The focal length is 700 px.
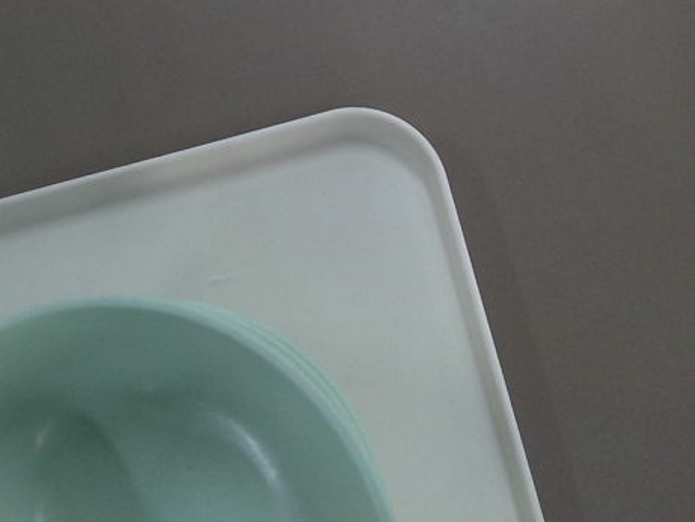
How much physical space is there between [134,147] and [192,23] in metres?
0.054

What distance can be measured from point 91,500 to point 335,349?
0.306ft

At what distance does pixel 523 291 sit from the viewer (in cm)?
25.6

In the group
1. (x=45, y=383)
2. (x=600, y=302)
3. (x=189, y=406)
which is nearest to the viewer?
(x=45, y=383)

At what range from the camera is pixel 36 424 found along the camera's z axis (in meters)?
0.208

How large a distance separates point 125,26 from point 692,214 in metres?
0.228

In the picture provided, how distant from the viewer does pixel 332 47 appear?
0.266 m

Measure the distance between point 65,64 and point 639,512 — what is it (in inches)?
10.67

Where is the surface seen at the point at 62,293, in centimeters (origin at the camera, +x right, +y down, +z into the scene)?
(-10.8, 1.2, 26.4)

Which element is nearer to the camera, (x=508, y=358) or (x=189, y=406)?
(x=189, y=406)

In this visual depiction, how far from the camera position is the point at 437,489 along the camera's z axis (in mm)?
251

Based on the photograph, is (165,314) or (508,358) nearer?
(165,314)

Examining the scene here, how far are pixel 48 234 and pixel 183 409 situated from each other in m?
0.095

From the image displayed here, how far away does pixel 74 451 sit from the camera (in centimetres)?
21.6

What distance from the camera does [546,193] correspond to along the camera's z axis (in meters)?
0.258

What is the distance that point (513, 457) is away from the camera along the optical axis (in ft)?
0.814

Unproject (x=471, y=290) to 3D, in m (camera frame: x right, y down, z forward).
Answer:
(0.044, 0.010, 0.252)

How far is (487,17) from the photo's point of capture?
0.264 m

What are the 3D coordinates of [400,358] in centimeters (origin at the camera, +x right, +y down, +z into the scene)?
(1.9, 3.5, 25.5)

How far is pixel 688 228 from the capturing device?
25.4cm

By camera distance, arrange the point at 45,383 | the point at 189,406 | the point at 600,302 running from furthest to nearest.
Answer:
the point at 600,302 → the point at 189,406 → the point at 45,383

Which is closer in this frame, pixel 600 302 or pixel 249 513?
pixel 249 513

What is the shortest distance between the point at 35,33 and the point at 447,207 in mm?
177
